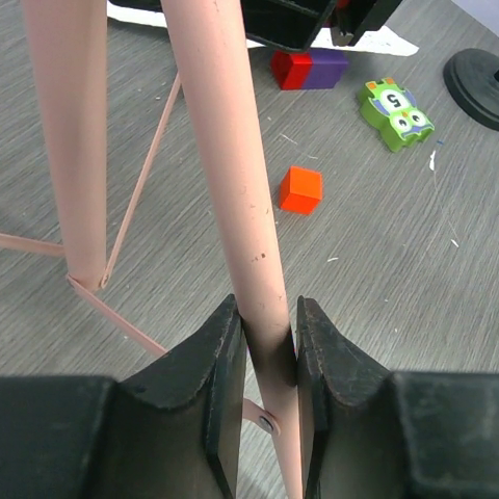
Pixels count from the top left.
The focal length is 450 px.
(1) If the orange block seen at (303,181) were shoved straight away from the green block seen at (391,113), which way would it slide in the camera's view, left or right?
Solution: left
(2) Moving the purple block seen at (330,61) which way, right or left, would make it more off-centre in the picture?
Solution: right
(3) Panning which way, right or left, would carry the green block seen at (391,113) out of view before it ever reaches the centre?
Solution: left
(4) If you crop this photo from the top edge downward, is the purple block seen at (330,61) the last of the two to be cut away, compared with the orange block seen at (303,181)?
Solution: no
